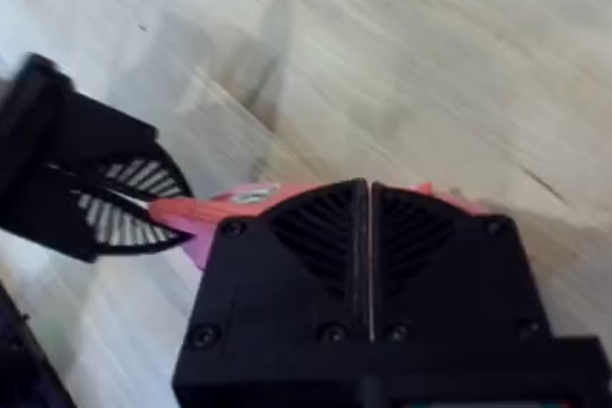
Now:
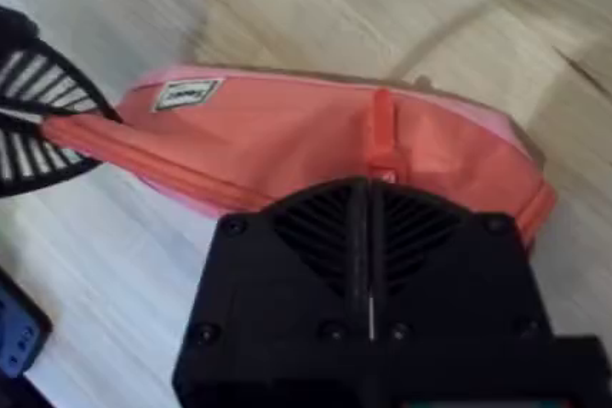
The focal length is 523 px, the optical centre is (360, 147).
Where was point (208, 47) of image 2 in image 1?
[268, 172]
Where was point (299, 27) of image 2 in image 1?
[336, 156]
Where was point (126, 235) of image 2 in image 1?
[174, 333]
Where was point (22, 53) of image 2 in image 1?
[143, 160]
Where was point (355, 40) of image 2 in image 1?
[376, 164]
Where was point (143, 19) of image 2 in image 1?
[222, 152]
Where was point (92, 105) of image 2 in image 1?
[181, 198]
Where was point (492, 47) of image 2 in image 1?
[476, 167]
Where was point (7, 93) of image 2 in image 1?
[128, 182]
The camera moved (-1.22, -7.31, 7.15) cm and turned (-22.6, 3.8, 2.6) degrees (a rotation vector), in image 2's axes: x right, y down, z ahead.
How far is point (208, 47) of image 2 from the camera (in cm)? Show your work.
Match in image 1: (268, 172)
Lens distortion: small
With the camera's turn undone = (268, 172) rotated by (22.6, -3.8, -2.6) degrees = (221, -38)
Shift in y = -38 - 47 = -85 px
Pixels from centre = -38 - 147 = -185 px
Depth = (focal length × move down - pixels from centre × move ahead) / shift = (523 × (-7.31) - (-185) × 7.15) / (-85) = (-3823.13 - (-1322.75)) / (-85) = -2500.38 / (-85) = 29.4 cm
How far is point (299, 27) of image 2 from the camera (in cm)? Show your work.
Match in image 1: (336, 156)
Lens distortion: small
With the camera's turn undone = (336, 156) rotated by (22.6, -3.8, -2.6) degrees = (293, -59)
Shift in y = -59 - 27 = -86 px
Pixels from centre = -59 - 147 = -206 px
Depth = (focal length × move down - pixels from centre × move ahead) / shift = (523 × (-7.31) - (-206) × 7.15) / (-86) = (-3823.13 - (-1472.9)) / (-86) = -2350.23 / (-86) = 27.3 cm
